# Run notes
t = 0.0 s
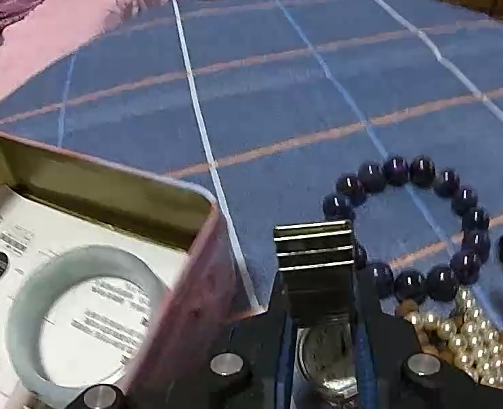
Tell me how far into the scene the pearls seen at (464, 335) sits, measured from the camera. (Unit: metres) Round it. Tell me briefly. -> Around 0.13 metres.
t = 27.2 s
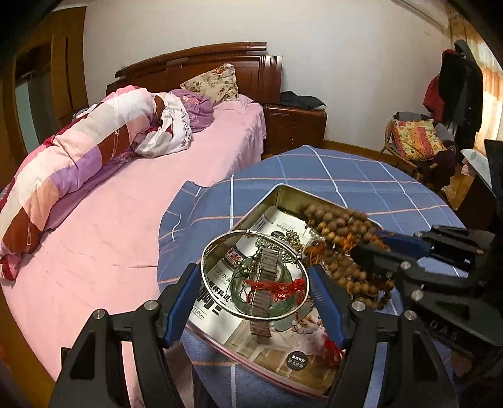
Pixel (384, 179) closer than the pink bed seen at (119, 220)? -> Yes
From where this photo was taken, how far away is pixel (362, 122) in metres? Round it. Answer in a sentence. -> It's roughly 1.66 metres from the lens.
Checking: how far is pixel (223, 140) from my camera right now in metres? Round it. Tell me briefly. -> Roughly 0.87 metres.
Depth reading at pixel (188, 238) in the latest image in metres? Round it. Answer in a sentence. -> The camera is 0.24 metres from pixel (188, 238) in the latest image.
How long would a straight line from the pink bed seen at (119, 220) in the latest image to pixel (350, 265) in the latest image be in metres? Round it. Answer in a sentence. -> I get 0.55 metres.
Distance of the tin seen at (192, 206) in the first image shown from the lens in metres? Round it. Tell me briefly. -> Roughly 0.16 metres.
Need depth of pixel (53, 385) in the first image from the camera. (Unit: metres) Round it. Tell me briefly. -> 0.13 metres.
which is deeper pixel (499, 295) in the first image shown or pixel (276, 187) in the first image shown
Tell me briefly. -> Farther: pixel (276, 187) in the first image shown
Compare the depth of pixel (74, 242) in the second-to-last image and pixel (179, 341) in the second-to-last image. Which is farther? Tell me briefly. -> Pixel (74, 242) in the second-to-last image, by depth.
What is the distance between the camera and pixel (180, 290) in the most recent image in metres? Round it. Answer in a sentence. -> That's 0.09 metres.
